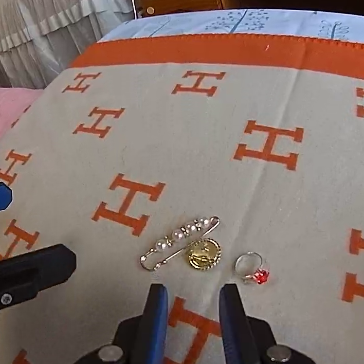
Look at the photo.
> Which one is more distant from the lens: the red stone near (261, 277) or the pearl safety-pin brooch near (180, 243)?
pearl safety-pin brooch
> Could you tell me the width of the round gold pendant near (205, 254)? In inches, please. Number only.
0.8
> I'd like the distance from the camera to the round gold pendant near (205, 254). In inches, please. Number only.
7.1
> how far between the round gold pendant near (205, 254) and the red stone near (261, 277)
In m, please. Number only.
0.037
